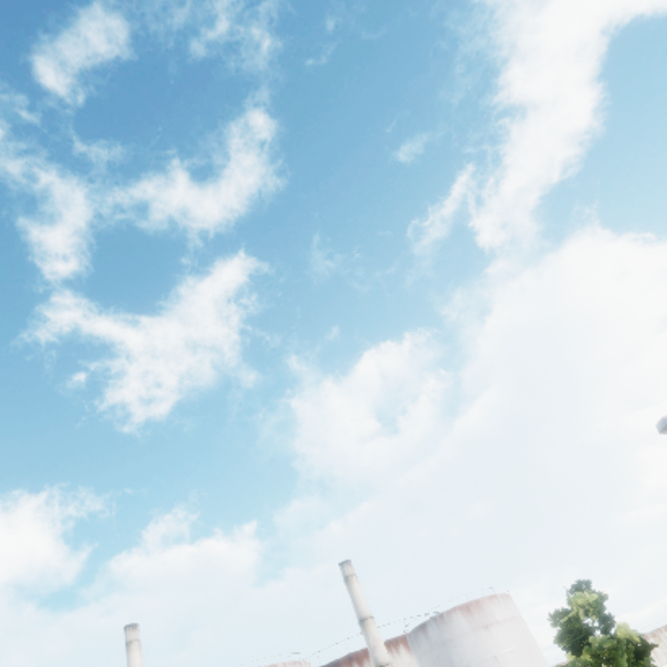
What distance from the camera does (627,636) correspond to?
2461 centimetres

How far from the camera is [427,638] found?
5325 centimetres

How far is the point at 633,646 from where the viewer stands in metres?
23.3

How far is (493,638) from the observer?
5102 centimetres

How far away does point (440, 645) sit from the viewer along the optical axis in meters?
52.0

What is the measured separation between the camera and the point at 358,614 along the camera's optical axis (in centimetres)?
5207

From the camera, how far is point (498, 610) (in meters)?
53.5

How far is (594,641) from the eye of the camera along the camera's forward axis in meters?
24.1

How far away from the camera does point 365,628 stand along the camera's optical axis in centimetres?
5089

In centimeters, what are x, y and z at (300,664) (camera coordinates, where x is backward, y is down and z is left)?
(-4864, 3408, 347)
